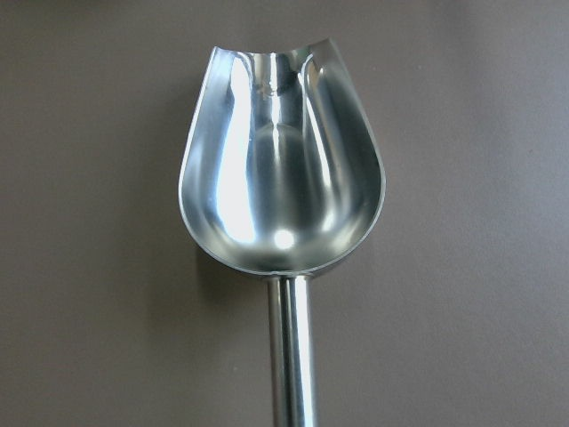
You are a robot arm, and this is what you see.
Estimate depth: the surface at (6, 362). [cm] 21.5 cm
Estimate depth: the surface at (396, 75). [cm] 24.5 cm
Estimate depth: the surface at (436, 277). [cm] 21.6 cm
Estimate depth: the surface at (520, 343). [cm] 20.6 cm
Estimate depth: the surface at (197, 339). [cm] 21.4 cm
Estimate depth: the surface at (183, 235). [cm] 22.7 cm
